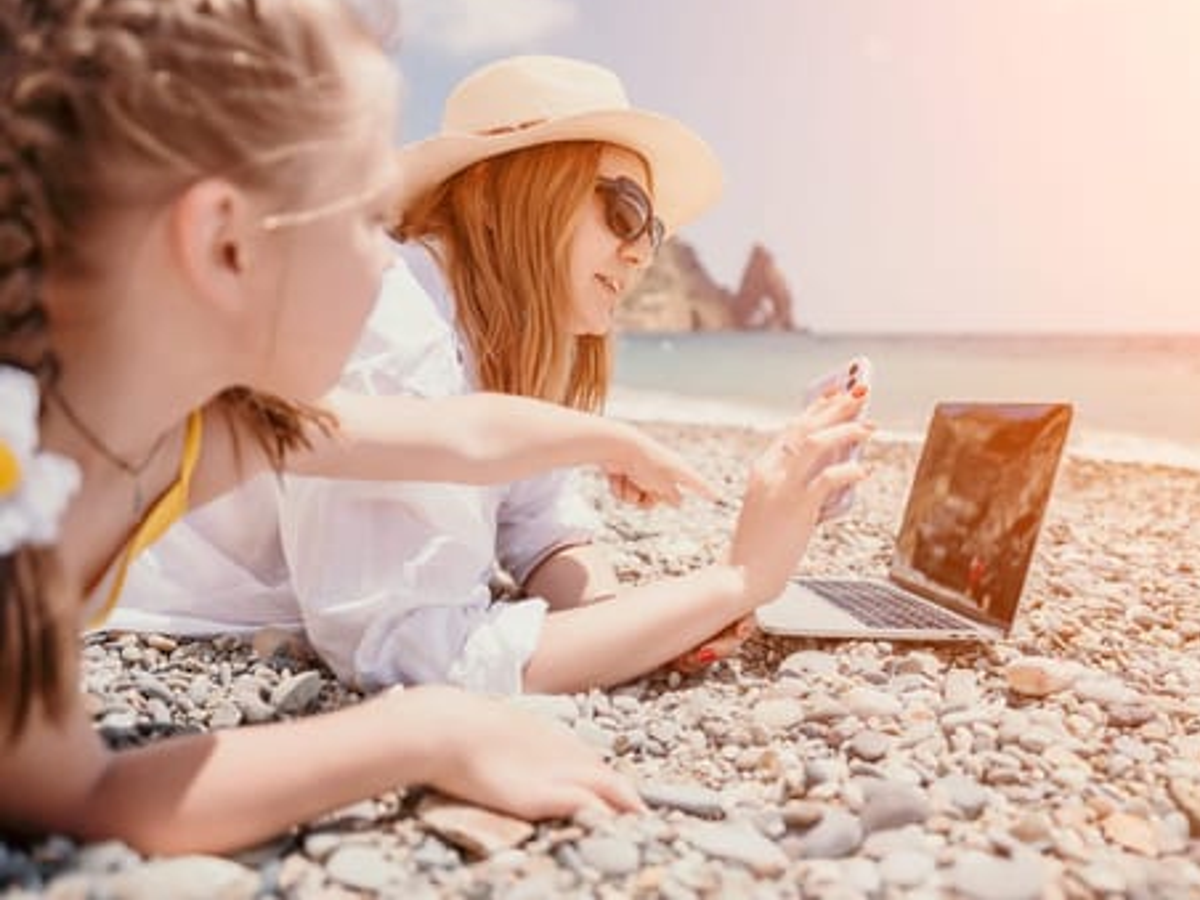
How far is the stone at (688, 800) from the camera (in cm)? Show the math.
Edge pixels: (638, 789), (726, 810)
Real size ≈ 5.7 cm
Size in pixels = √((726 - 638)² + (810 - 789)²) = 90 px
Focal length ≈ 1180 px
Distance = focal length · real size / size in pixels = 1180 · 5.7 / 90 = 74.7 cm
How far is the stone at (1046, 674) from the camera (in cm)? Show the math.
Edge pixels: (1004, 673), (1080, 673)
Real size ≈ 6.1 cm
Size in pixels = 1080 - 1004 = 76 px
Distance = focal length · real size / size in pixels = 1180 · 6.1 / 76 = 94.7 cm
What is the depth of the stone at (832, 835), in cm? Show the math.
Edge pixels: (802, 836), (864, 836)
Real size ≈ 3.7 cm
Size in pixels = 864 - 802 = 62 px
Distance = focal length · real size / size in pixels = 1180 · 3.7 / 62 = 70.4 cm
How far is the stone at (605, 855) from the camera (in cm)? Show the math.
Edge pixels: (577, 851), (640, 857)
Real size ≈ 3.5 cm
Size in pixels = √((640 - 577)² + (857 - 851)²) = 63 px
Distance = focal length · real size / size in pixels = 1180 · 3.5 / 63 = 65.6 cm
